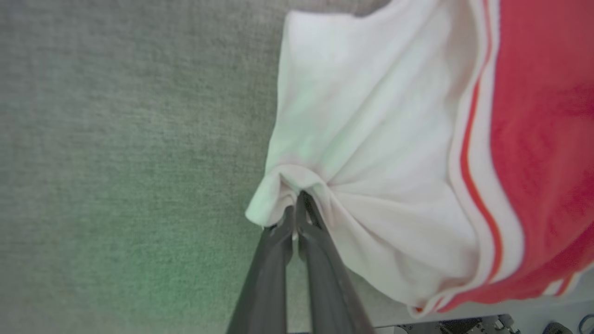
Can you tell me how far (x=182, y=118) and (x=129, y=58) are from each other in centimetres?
2.1

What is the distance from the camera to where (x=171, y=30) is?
0.062 metres

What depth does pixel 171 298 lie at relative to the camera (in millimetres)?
91

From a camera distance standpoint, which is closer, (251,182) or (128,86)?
(128,86)

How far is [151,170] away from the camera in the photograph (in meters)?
0.074

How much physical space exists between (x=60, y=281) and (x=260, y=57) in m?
0.105

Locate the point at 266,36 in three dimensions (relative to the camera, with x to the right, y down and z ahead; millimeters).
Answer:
(-9, -39, 73)

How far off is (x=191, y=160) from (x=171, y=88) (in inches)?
0.95

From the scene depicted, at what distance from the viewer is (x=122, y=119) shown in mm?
67

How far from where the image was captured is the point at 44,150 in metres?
0.063

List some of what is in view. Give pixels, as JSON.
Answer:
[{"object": "white sleeve", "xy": [362, 138]}]

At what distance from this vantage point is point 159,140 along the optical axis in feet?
0.236

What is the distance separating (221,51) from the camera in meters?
0.067

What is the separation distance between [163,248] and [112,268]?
0.74 inches

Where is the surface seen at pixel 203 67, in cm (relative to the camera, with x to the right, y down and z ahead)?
(-2.7, -2.6, 6.6)

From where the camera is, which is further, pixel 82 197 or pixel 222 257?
pixel 222 257

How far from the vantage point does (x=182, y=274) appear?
9.0 centimetres
